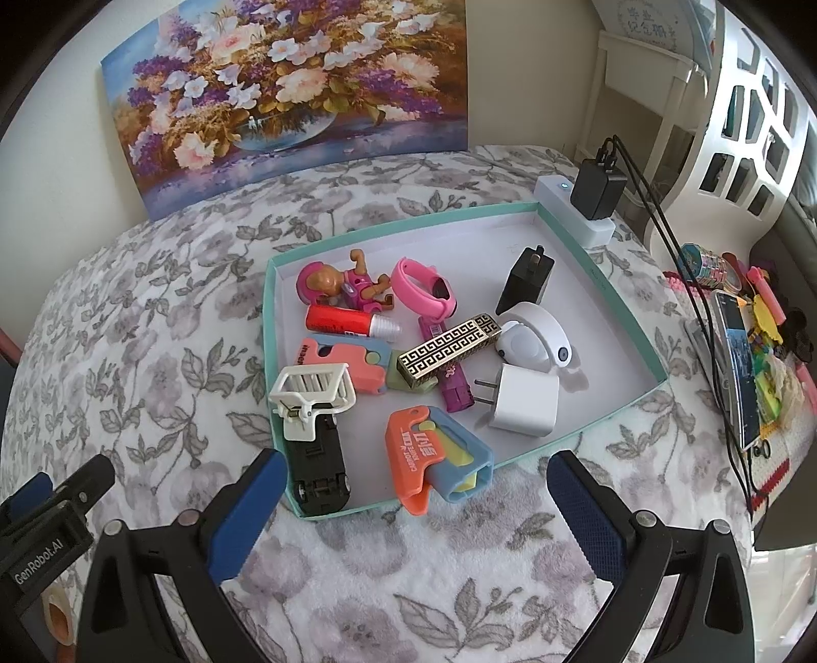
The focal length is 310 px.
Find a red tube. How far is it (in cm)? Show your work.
Location: (340, 322)
Edge pixels: (306, 317), (400, 328)
Apparent size = √((400 - 306)² + (328 - 317)²) = 95 px
Physical size ≈ 7.4 cm
Distance from the camera = focal length × physical size / apparent size = 310 × 7.4 / 95 = 24.1 cm
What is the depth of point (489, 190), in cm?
35.8
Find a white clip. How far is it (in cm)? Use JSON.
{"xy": [312, 396], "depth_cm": 18.3}
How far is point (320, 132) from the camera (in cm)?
36.6
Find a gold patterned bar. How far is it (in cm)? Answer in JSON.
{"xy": [450, 350], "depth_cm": 21.1}
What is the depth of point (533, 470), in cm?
19.9
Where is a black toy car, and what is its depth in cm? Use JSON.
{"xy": [317, 467], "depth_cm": 18.1}
